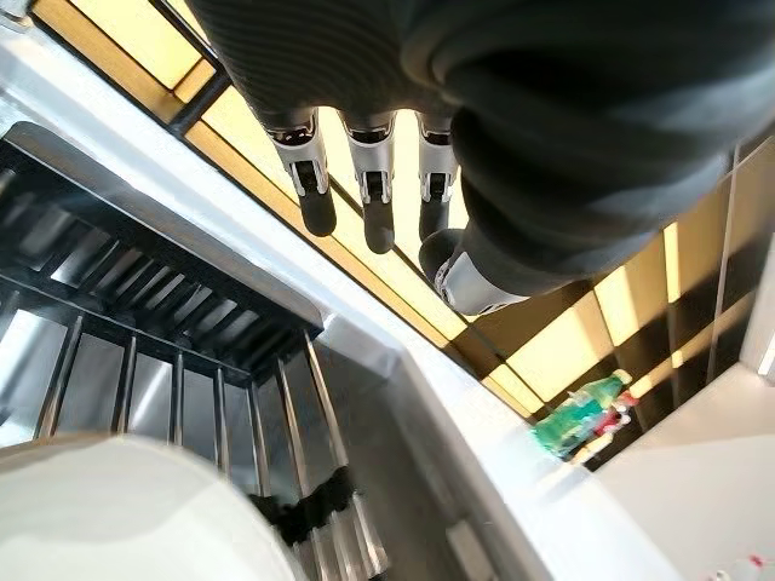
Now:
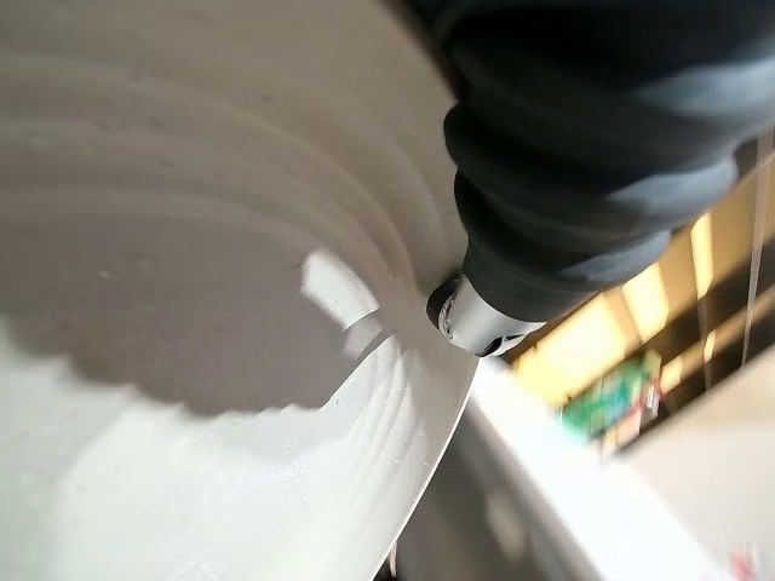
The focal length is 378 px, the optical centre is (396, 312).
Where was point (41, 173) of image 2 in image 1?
out of view
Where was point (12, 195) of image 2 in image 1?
out of view
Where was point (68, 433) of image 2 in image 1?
out of view
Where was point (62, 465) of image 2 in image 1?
out of view
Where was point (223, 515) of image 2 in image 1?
out of view
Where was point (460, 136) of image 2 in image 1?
on the gripper
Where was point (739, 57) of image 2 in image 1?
on the gripper
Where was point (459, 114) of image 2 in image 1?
on the gripper
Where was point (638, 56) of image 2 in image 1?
on the gripper
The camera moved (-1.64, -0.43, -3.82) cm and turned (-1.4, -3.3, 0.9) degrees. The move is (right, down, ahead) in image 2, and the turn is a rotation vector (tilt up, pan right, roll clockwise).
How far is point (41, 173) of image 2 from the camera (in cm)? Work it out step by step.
Same point in image 1: out of view, so can't triangulate
Depth ≈ 8.9 cm
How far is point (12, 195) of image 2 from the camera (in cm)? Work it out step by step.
Same point in image 1: out of view, so can't triangulate
Depth ≈ 8.8 cm
